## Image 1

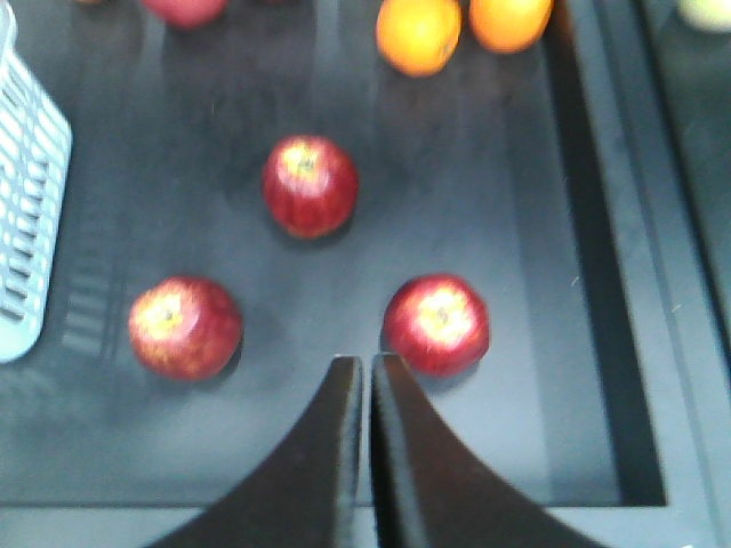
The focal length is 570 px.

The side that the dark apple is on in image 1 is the left.
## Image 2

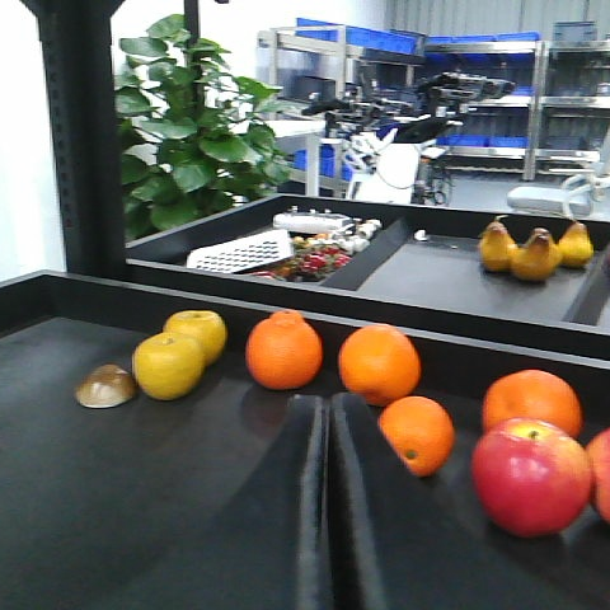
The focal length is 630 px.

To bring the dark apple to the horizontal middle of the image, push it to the left.
